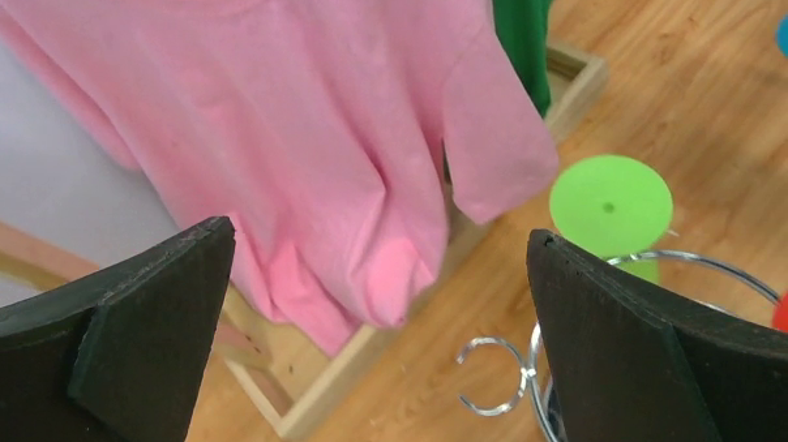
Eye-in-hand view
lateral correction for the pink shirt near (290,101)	Left.
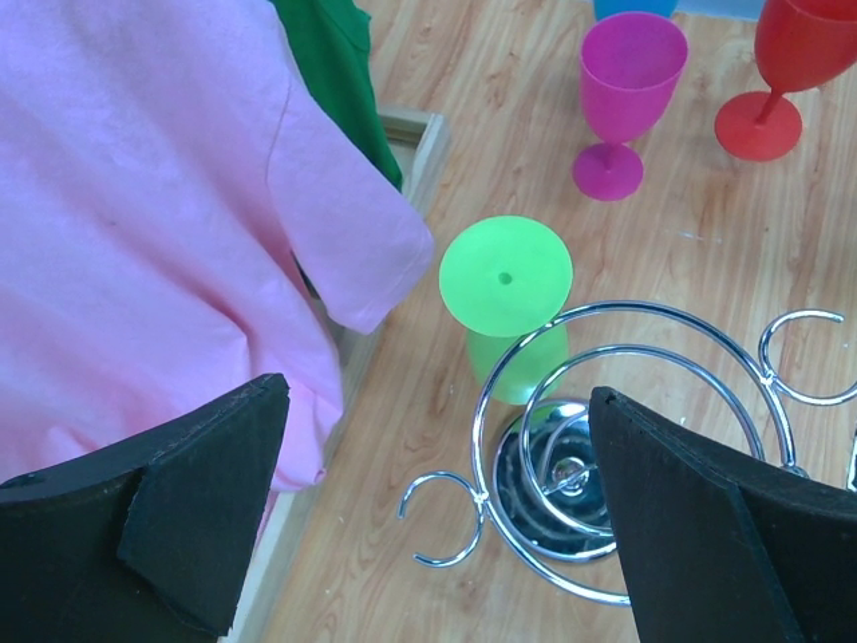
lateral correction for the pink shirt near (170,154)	Left.
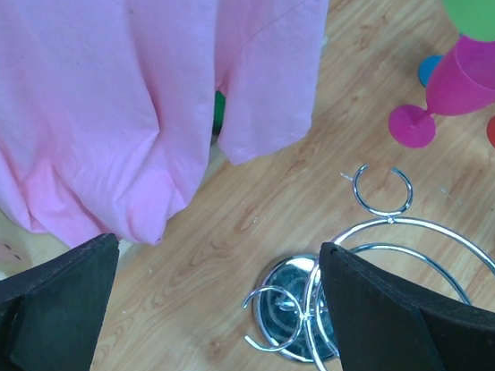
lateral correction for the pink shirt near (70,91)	Left.
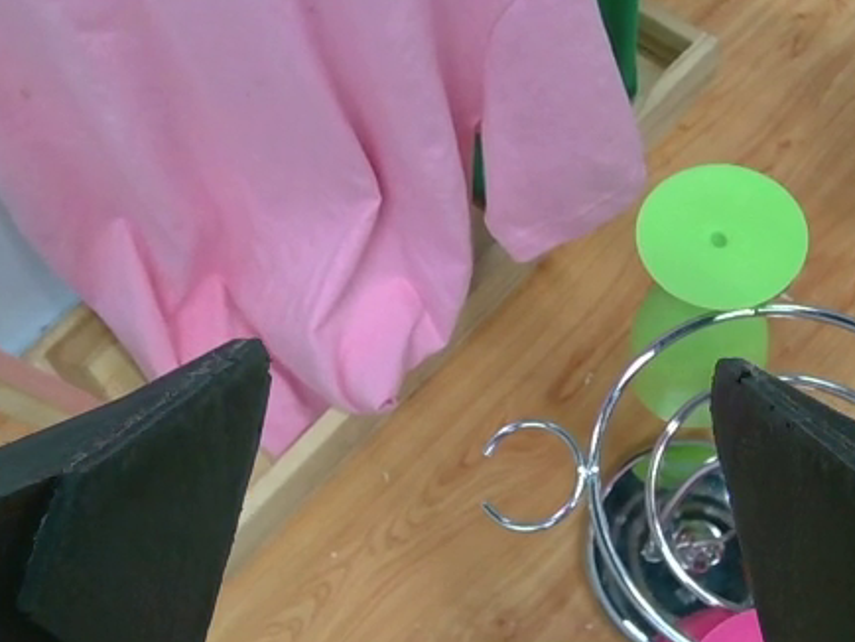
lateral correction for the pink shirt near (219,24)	Left.
